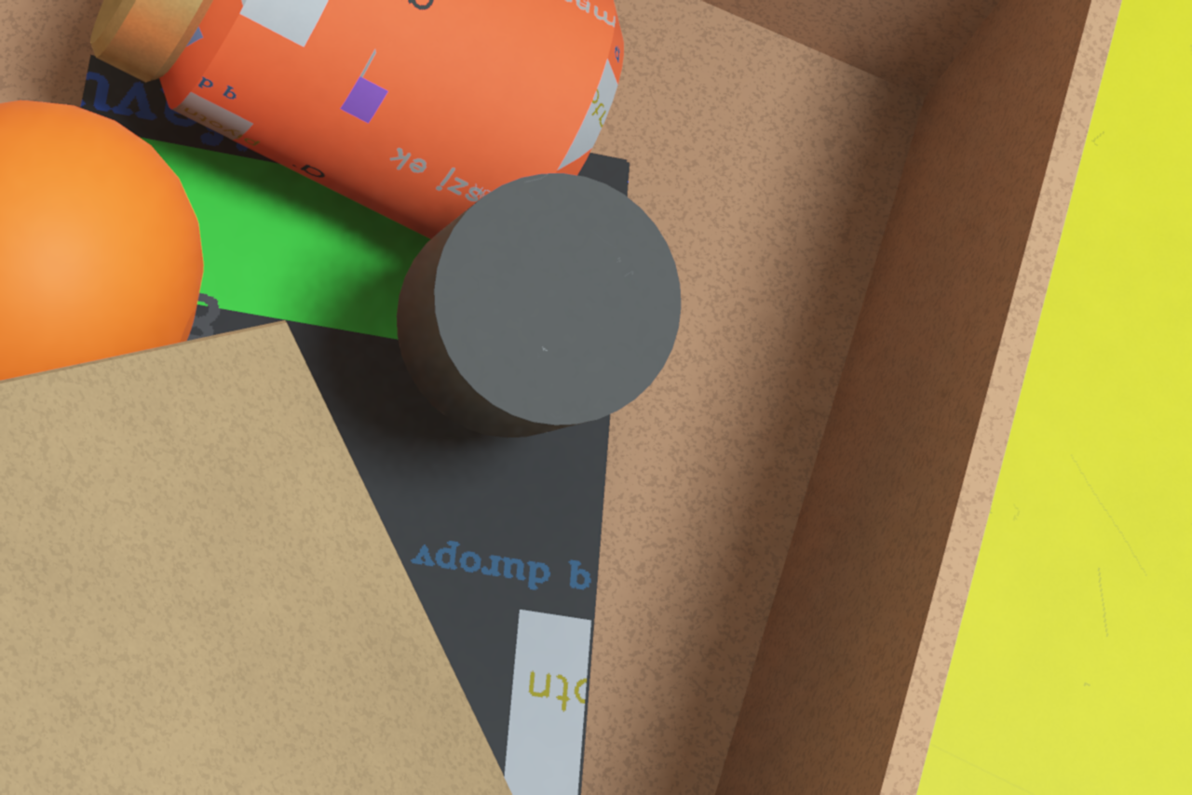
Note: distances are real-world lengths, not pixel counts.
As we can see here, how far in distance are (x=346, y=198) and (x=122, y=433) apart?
0.467ft

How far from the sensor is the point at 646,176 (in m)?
0.546

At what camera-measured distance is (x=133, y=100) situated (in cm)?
50.5

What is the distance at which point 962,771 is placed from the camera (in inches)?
20.15

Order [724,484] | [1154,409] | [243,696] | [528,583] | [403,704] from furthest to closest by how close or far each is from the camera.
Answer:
[1154,409] > [724,484] > [528,583] > [403,704] > [243,696]

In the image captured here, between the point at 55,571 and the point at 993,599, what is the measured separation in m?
0.249

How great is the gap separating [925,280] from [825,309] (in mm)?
54

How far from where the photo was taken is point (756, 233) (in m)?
0.548

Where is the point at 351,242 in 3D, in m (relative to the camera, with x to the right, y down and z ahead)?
(-0.054, -0.034, 0.506)

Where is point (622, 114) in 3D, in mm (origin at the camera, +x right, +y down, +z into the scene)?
(6, -68, 551)

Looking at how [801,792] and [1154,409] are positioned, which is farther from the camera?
[1154,409]

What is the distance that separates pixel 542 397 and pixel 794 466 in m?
0.121

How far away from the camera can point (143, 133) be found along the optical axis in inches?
19.80

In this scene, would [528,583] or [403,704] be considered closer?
[403,704]

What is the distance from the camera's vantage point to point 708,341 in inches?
21.01

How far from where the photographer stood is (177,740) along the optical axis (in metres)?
0.359

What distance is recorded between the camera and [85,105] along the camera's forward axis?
502mm
